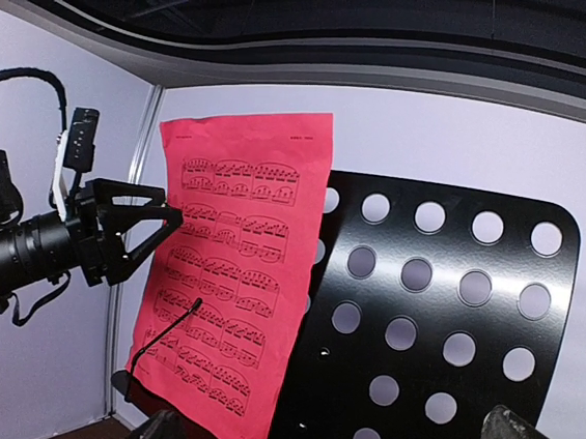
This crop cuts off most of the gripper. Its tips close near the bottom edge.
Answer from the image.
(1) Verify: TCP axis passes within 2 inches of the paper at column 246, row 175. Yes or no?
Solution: no
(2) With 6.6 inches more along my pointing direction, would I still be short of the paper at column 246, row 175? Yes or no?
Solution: yes
